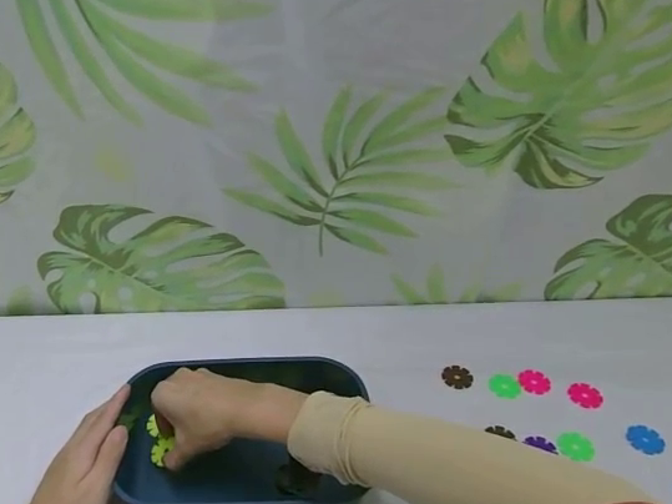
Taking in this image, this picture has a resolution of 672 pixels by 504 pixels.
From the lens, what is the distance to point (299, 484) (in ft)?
1.673

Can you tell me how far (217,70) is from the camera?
20.39 inches

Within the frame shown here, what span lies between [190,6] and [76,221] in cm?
30.7

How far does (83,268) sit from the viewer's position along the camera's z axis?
0.697 m

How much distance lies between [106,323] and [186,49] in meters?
0.420

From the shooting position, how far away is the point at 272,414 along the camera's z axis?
0.488 m

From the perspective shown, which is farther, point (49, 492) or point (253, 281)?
point (253, 281)

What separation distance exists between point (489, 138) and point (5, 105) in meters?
0.469

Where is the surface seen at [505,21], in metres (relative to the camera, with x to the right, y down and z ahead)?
(0.136, -0.210, 0.510)

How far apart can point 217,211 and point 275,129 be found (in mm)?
131

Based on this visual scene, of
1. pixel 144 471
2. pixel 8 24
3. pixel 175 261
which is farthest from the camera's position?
pixel 175 261

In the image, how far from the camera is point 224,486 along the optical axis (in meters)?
0.577

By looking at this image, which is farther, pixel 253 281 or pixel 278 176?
pixel 253 281

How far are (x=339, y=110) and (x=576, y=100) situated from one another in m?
0.220

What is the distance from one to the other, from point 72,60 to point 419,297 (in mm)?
501

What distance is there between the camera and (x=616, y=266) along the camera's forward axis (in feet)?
2.550

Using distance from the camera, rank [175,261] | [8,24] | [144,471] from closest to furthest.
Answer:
[8,24]
[144,471]
[175,261]

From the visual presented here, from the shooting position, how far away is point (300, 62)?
0.515 metres

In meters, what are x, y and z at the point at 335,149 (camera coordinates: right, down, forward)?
(-0.002, -0.112, 0.598)

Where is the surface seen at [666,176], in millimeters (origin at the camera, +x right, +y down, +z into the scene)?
(327, -87, 671)

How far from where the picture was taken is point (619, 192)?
68.3cm

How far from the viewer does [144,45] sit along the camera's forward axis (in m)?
0.498

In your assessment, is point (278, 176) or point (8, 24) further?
point (278, 176)
